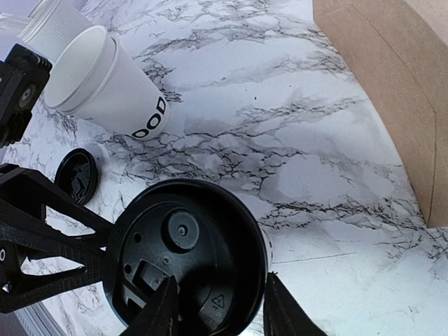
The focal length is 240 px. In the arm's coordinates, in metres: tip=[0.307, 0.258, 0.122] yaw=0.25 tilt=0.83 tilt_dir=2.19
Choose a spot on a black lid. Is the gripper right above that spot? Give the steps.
Black lid: pixel (77, 174)
Going straight down, the gripper lands at: (220, 288)
Error right in the picture: about -0.267 m
Error up in the picture: about 0.106 m
Picture right, in the arm's axes = (cos(yaw), sin(yaw)) = (cos(0.25), sin(0.25)) = (0.969, 0.247)
Picture up, in the arm's axes = (-sin(yaw), cos(yaw)) = (-0.247, 0.969)
Move = error right * picture right + error up * picture up = -0.267 * (0.969, 0.247) + 0.106 * (-0.247, 0.969) = (-0.285, 0.037) m
New position = tip + move = (0.307, 0.258) + (-0.285, 0.037) = (0.022, 0.295) m
Distance to move = sqrt((-0.285)^2 + 0.037^2) = 0.287 m
Lined up (within 0.02 m)? 0.287 >= 0.02, so no
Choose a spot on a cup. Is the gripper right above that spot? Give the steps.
Cup: pixel (96, 85)
Going straight down, the gripper lands at: (220, 288)
Error right in the picture: about -0.105 m
Error up in the picture: about 0.135 m
Picture right, in the arm's axes = (cos(yaw), sin(yaw)) = (cos(0.25), sin(0.25)) = (0.969, 0.247)
Picture up, in the arm's axes = (-sin(yaw), cos(yaw)) = (-0.247, 0.969)
Move = error right * picture right + error up * picture up = -0.105 * (0.969, 0.247) + 0.135 * (-0.247, 0.969) = (-0.135, 0.105) m
New position = tip + move = (0.307, 0.258) + (-0.135, 0.105) = (0.172, 0.363) m
Distance to move = sqrt((-0.135)^2 + 0.105^2) = 0.171 m
Lined up (within 0.02 m)? 0.171 >= 0.02, so no
